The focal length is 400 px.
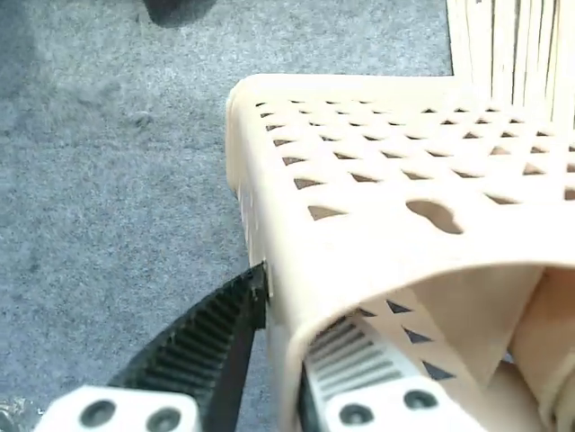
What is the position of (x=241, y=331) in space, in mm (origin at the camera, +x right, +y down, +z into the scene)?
(-12, 31, 108)

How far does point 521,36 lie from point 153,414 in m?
0.282

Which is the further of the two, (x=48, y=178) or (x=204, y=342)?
(x=48, y=178)

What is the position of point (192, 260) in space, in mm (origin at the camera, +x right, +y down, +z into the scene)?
(-69, 33, 295)

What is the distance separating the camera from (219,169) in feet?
0.938

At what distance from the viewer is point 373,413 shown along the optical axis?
72 millimetres

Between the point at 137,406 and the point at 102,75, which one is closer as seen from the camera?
the point at 137,406

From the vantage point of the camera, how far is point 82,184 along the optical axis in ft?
1.002

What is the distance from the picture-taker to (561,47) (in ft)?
0.805

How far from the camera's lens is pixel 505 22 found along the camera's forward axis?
0.249m

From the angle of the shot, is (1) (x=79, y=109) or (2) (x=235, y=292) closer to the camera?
(2) (x=235, y=292)

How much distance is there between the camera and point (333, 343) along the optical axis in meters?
0.095

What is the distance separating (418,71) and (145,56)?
0.188 meters

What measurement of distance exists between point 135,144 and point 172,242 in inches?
2.98

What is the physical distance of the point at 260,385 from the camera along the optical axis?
0.294m

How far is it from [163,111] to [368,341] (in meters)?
0.245

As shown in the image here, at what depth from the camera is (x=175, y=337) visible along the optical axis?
97mm
